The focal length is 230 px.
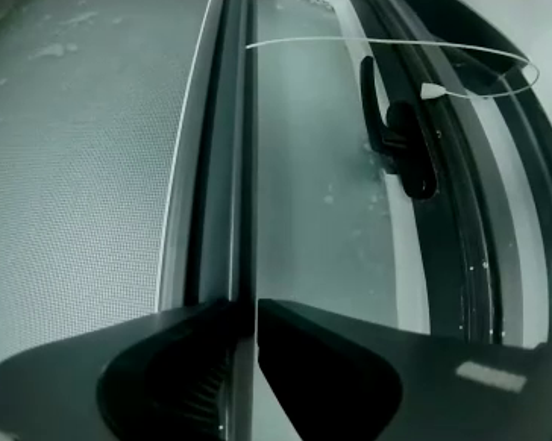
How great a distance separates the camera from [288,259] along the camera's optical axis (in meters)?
0.219

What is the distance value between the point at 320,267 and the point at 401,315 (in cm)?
11.0

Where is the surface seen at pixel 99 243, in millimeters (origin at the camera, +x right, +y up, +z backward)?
(-160, -25, -173)

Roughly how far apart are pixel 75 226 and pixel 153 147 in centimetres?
11.2

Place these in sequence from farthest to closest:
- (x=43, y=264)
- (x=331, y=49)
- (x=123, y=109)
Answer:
(x=331, y=49), (x=123, y=109), (x=43, y=264)

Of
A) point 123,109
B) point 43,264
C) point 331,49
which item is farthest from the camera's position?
point 331,49

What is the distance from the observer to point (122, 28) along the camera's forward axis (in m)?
0.224

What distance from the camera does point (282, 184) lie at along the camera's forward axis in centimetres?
23.5

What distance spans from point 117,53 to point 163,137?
0.165 m

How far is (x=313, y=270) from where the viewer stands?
0.223m

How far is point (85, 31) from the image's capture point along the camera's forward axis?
206 millimetres

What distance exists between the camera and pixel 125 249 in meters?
0.179

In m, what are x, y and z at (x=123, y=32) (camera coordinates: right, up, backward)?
(-0.218, 0.276, -0.223)

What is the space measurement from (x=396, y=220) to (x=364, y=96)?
15.1 cm

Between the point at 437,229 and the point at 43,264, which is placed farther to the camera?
the point at 437,229

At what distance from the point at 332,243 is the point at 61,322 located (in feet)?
0.893

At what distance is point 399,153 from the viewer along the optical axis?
243mm

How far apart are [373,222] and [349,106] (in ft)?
0.516

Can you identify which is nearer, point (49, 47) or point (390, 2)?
point (49, 47)

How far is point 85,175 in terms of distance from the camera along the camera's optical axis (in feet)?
0.590

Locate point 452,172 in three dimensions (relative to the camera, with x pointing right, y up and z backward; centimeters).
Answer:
(18.4, 4.5, -20.8)

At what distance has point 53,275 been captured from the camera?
15.4cm
